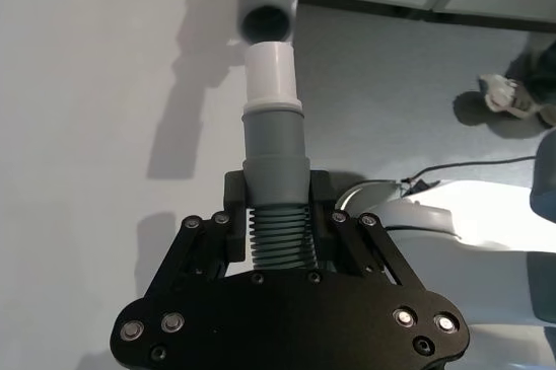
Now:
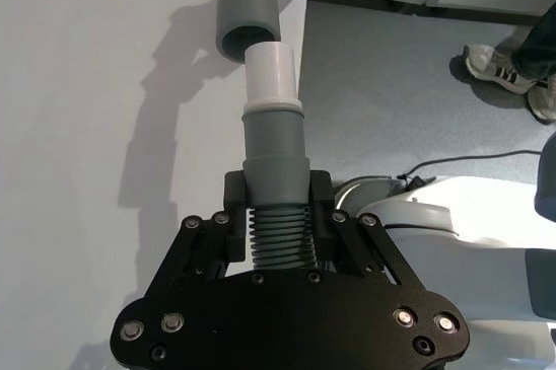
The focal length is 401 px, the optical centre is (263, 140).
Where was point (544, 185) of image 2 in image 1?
[539, 180]
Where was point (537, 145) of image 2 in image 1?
hidden
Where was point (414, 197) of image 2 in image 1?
[417, 199]
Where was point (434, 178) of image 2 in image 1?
[438, 182]
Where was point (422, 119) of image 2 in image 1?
[428, 124]
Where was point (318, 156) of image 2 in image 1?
[322, 159]
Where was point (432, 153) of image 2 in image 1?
[438, 158]
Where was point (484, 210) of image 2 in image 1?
[487, 213]
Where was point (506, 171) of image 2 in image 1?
[514, 178]
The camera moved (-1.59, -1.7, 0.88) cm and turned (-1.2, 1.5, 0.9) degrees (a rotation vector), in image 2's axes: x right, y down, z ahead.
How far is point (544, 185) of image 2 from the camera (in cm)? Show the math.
Match in image 1: (539, 180)
Lens distortion: small
With the camera's turn undone = (539, 180) rotated by (1.2, -1.5, -0.9) degrees = (524, 167)
Shift in x = 524 − 544 = -20 px
Pixels from centre = 524 − 263 = 261 px
Depth = (focal length × move right − pixels from centre × move ahead) / shift = (401 × (-1.59) − 261 × 0.88) / (-20) = (-637.59 − 229.68) / (-20) = -867.27 / (-20) = 43.4 cm
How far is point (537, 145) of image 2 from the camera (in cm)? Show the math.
Match in image 1: hidden, so can't triangulate
Depth ≈ 126.3 cm
